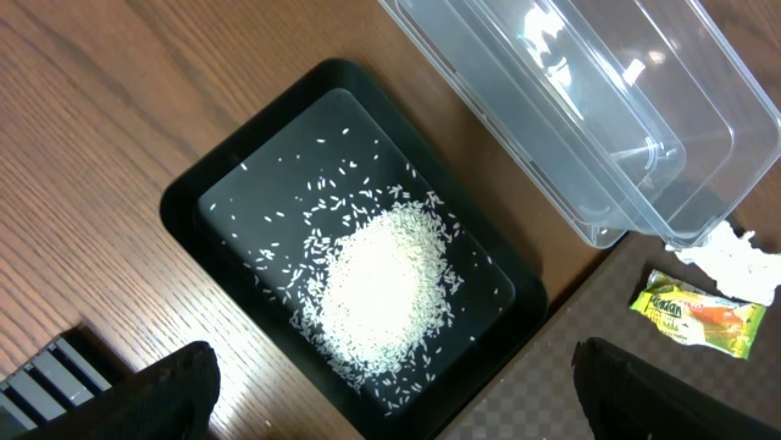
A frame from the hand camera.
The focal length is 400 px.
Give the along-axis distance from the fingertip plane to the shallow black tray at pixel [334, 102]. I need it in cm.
27.6
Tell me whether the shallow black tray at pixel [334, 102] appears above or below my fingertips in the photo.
above
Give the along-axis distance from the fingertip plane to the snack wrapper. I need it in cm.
22.8
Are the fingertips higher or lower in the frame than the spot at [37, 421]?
higher
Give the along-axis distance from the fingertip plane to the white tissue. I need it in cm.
25.3
